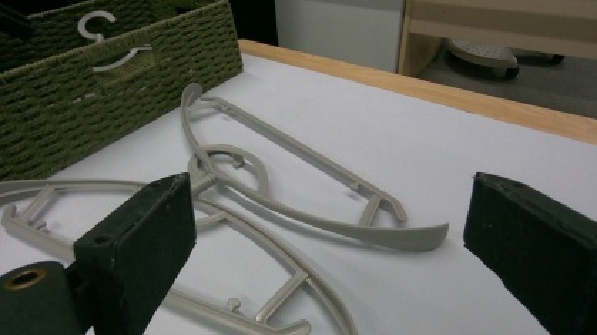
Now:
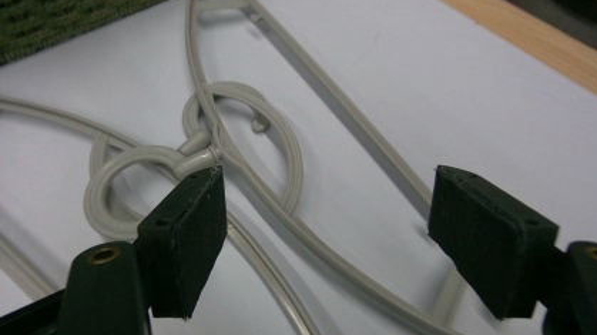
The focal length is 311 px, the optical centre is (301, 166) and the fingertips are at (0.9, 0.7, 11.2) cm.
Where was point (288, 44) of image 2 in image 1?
[248, 118]
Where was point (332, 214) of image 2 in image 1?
[291, 197]
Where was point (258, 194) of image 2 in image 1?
[242, 194]
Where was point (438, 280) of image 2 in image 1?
[363, 212]
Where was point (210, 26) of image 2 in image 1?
[196, 121]
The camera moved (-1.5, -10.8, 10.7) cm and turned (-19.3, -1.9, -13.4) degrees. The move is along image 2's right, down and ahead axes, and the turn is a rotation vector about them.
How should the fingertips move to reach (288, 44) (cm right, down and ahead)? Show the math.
Same point in image 1: (248, 118)
Lens distortion: small
Without the rotation = (248, 118) rotated by (19.3, 1.9, 13.4) degrees = (280, -10)
Disparity in y = -10 - 44 = -54 px
Pixels from centre = -10 - 166 = -176 px
Depth = (focal length · move down - pixels from centre · move ahead) / disparity = (311 · (-10.8) - (-176) · 10.7) / (-54) = (-3358.8 - (-1883.2)) / (-54) = -1475.6 / (-54) = 27.3 cm
Right of the camera = (x - centre x) · depth / focal length = (288 - 301) · 27.3 / 311 = -1.1 cm
Down from the camera = (y - centre y) · depth / focal length = (44 - 166) · 27.3 / 311 = -10.7 cm
Offset = (right, down, depth) - fingertips = (-1.1, -10.7, 27.3) - (0.9, 0.7, 11.2) = (-2.0, -11.4, 16.1) cm
If I closed now, would that point be between the fingertips? no
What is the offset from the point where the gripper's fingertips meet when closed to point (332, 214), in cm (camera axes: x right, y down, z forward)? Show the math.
Same point in image 1: (291, 197)
Lens distortion: small
Without the rotation = (291, 197) rotated by (19.3, 1.9, 13.4) degrees = (307, 90)
Disparity in y = 90 - 214 = -124 px
Pixels from centre = 90 - 166 = -76 px
Depth = (focal length · move down - pixels from centre · move ahead) / disparity = (311 · (-10.8) - (-76) · 10.7) / (-124) = (-3358.8 - (-813.2)) / (-124) = -2545.6 / (-124) = 20.5 cm
Right of the camera = (x - centre x) · depth / focal length = (332 - 301) · 20.5 / 311 = 2.0 cm
Down from the camera = (y - centre y) · depth / focal length = (214 - 166) · 20.5 / 311 = 3.2 cm
Offset = (right, down, depth) - fingertips = (2.0, 3.2, 20.5) - (0.9, 0.7, 11.2) = (1.1, 2.5, 9.3) cm
If I closed now, would that point be between the fingertips? no
